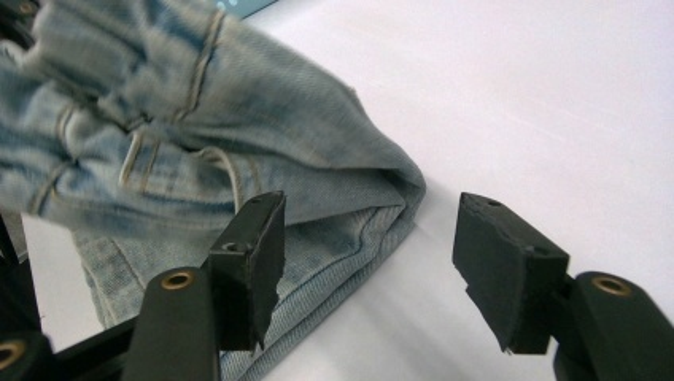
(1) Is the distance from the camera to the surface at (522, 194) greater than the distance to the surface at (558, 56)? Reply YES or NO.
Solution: NO
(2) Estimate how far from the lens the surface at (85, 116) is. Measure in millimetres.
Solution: 146 millimetres
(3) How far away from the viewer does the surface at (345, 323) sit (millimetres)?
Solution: 156 millimetres
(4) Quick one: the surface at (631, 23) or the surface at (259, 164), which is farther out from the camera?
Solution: the surface at (631, 23)
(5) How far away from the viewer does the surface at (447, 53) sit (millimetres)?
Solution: 269 millimetres
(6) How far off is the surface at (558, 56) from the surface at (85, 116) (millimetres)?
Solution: 287 millimetres
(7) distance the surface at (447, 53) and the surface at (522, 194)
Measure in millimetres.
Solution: 142 millimetres
